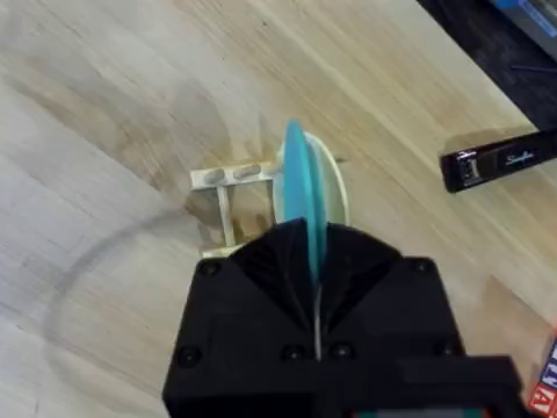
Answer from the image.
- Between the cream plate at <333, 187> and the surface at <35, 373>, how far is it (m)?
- Just about 0.261 m.
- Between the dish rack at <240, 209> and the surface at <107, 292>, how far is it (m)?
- Just about 0.124 m.
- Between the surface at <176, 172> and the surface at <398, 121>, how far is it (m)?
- Just about 0.225 m.
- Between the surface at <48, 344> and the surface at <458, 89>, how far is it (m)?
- Just about 0.451 m.
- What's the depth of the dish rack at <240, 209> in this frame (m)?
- Roughly 0.377 m from the viewpoint.
